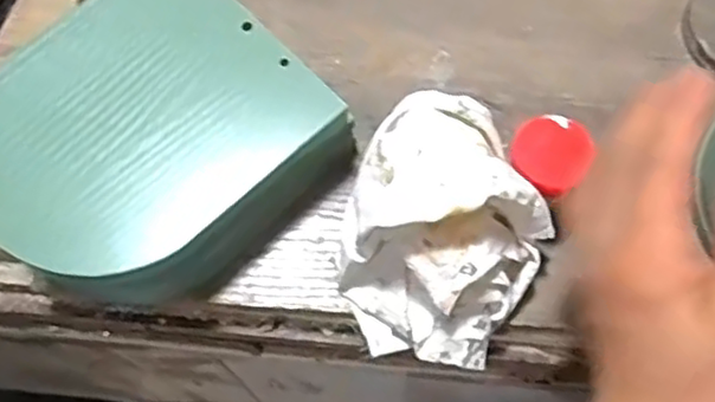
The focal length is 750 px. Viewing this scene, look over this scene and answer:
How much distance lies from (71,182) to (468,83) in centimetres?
23.9

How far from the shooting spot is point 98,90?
39.4 cm

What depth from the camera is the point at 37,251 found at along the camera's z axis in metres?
0.36

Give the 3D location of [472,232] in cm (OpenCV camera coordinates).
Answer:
(5.6, 1.5, 36.6)

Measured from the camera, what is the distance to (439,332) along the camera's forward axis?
39.5 cm

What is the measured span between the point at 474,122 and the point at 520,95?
0.08 metres

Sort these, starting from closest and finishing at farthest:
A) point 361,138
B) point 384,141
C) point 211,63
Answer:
point 384,141
point 211,63
point 361,138

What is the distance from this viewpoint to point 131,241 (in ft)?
1.22

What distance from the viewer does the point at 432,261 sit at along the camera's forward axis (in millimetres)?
368

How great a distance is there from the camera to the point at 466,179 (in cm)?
35.4

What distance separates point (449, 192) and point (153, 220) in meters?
0.15

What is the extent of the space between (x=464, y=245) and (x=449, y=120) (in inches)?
2.68

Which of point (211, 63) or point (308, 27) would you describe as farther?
point (308, 27)

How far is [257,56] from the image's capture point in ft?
1.31

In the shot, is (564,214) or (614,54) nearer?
(564,214)

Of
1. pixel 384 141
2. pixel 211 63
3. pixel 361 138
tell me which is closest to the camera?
pixel 384 141

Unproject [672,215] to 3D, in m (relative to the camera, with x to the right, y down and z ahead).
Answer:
(0.107, 0.005, 0.255)

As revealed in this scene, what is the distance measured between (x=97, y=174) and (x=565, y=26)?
0.30 m

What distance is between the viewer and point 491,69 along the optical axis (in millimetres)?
469

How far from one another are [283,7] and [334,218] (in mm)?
145

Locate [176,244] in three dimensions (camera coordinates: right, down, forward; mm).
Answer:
(-89, 21, 372)

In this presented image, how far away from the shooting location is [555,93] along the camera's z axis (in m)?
0.46

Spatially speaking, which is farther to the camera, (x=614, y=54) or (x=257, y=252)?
(x=614, y=54)
